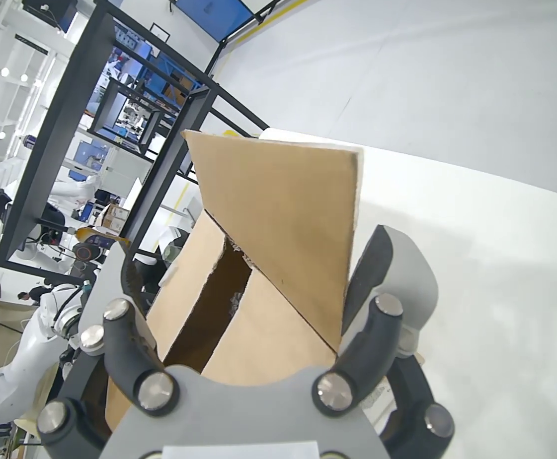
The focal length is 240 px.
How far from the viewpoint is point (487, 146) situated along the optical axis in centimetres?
75.3

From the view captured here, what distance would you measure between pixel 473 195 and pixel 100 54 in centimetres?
98.0

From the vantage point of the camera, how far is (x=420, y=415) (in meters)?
0.069

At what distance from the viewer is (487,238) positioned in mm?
240

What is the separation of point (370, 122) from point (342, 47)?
0.765 m

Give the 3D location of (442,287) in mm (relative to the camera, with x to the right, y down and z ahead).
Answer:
(165, 61, 255)

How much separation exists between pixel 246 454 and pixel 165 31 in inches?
182.31

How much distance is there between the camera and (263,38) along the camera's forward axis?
254.4cm

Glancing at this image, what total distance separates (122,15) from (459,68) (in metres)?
1.162

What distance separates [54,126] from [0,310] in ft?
1.912

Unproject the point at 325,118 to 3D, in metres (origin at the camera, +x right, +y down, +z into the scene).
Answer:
(0.258, -0.603, 1.329)

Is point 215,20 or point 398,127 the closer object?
point 398,127

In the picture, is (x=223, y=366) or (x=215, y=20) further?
(x=215, y=20)

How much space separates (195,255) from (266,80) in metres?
2.239

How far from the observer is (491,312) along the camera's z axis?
0.223 m

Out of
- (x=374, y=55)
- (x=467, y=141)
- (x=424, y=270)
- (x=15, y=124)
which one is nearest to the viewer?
(x=424, y=270)

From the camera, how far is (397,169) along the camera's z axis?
331 millimetres

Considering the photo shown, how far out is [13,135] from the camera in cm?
354.9

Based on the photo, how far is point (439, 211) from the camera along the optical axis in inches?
10.92

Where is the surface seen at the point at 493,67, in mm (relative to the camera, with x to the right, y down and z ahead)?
(765, -571, 814)

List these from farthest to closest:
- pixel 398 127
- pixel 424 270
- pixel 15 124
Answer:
pixel 15 124 > pixel 398 127 > pixel 424 270

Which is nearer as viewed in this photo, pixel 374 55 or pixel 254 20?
pixel 374 55

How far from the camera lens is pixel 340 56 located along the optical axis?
144.4cm
